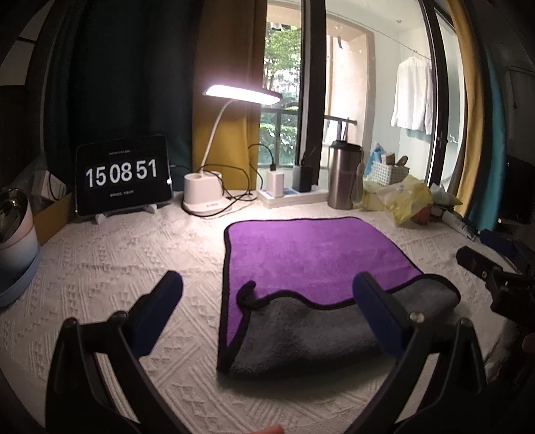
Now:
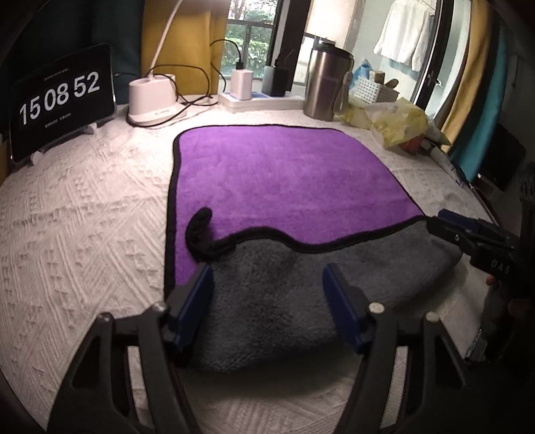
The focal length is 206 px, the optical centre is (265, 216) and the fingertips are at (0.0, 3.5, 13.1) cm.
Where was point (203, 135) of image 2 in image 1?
[247, 227]
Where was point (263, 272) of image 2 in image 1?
[286, 314]
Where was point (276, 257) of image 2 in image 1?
[294, 306]
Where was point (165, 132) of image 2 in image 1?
[216, 222]
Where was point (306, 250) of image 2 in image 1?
[318, 307]
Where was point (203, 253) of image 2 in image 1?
[248, 306]
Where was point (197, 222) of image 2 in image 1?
[245, 289]
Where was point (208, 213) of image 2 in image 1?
[253, 284]
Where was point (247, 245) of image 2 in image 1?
[277, 300]
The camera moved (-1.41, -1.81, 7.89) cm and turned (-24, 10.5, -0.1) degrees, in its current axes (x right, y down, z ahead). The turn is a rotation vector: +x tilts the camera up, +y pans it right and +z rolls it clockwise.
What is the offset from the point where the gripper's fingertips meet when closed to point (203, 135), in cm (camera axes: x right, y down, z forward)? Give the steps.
In image 1: (247, 227)
Lens distortion: small
Without the rotation = (247, 227) rotated by (24, -10.5, 0.1) degrees = (205, 136)
Disparity in x = 205 - 203 = 2 px, too small to triangulate
Depth by eye ~ 26.0 cm
Right of the camera ~ -8.6 cm
Down from the camera ~ -11.2 cm
Offset = (right, down, depth) - fingertips = (-8.6, -11.2, 26.0) - (0.0, 3.5, 13.1) = (-8.6, -14.7, 12.9) cm
Would closing now pinch that exact spot? no
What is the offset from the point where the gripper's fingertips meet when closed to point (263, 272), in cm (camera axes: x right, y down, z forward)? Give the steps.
In image 1: (286, 314)
Lens distortion: too large to triangulate
Depth by eye ~ 10.7 cm
Right of the camera = (x - centre x) * depth / focal length = (263 - 265) * 10.7 / 206 = -0.1 cm
Down from the camera = (y - centre y) * depth / focal length = (272 - 216) * 10.7 / 206 = 2.9 cm
Offset = (right, down, depth) - fingertips = (-0.1, 2.9, 10.7) - (0.0, 3.5, 13.1) = (-0.1, -0.6, -2.4) cm
Would closing now pinch that exact spot? maybe
